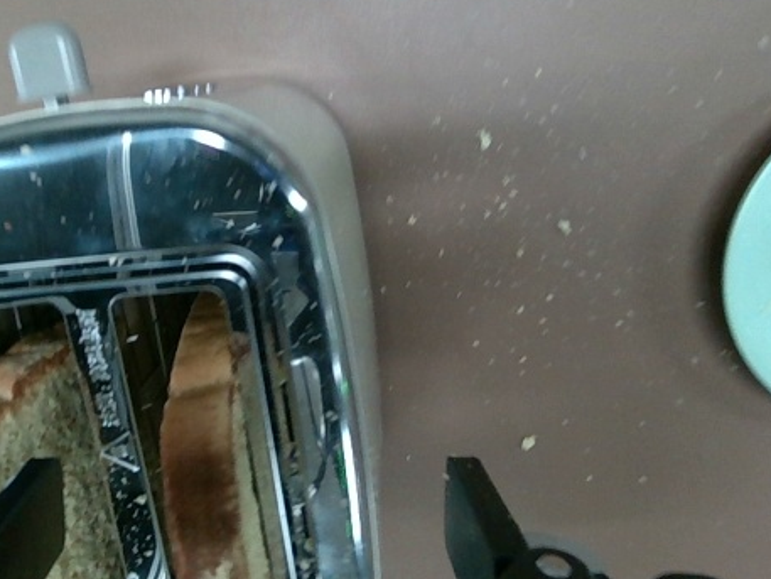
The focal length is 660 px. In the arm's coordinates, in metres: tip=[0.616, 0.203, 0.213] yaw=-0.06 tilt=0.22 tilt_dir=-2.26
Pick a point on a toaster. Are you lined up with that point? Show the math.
Toaster: pixel (139, 193)
Spot straight below the gripper: (278, 397)
Offset right in the image ~ -0.038 m
Offset up in the image ~ 0.064 m
Image right, in the arm's axes = (cos(yaw), sin(yaw)) = (cos(-0.06), sin(-0.06)) = (0.998, -0.060)
Image up, in the arm's axes = (-sin(yaw), cos(yaw)) = (0.060, 0.998)
Move = offset right * image right + offset up * image up = -0.038 * (0.998, -0.060) + 0.064 * (0.060, 0.998) = (-0.034, 0.066) m
Goal = tip + move = (0.616, 0.203) + (-0.034, 0.066) = (0.582, 0.269) m
Length of the move = sqrt((-0.034)**2 + 0.066**2) = 0.074 m
Lined up (within 0.02 m)? 0.074 >= 0.02, so no
